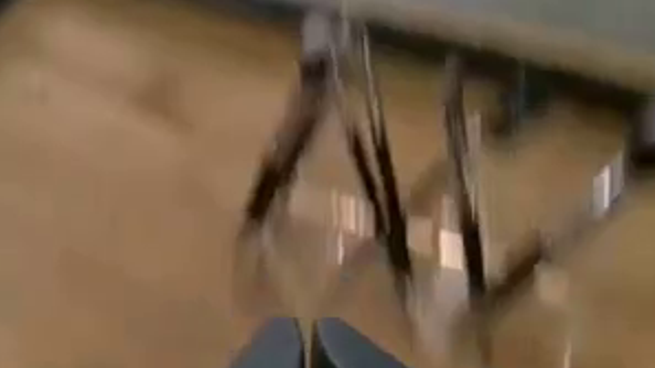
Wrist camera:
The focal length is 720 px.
the point at x=475, y=276 depth estimate:
355 millimetres
further back: the point at x=232, y=115 or the point at x=106, y=5:
the point at x=106, y=5
the point at x=651, y=289 distance from lens:
334 millimetres
